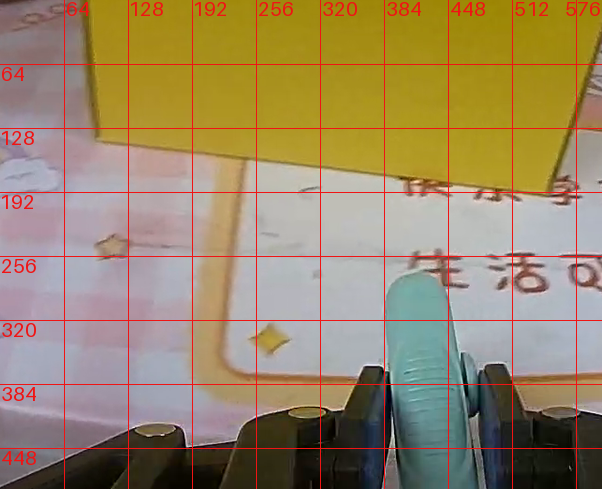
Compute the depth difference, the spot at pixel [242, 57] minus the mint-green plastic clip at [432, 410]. 19.0cm
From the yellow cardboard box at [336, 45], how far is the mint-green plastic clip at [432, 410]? 21.6cm
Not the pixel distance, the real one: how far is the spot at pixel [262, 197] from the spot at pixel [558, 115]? 14.6cm
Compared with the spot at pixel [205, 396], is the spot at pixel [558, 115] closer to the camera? No
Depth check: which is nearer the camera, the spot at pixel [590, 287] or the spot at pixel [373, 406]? The spot at pixel [373, 406]
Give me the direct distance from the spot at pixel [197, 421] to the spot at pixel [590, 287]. 18.4cm
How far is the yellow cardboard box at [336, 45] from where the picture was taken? 30.3cm
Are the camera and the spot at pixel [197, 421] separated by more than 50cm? No
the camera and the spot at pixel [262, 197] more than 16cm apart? Yes
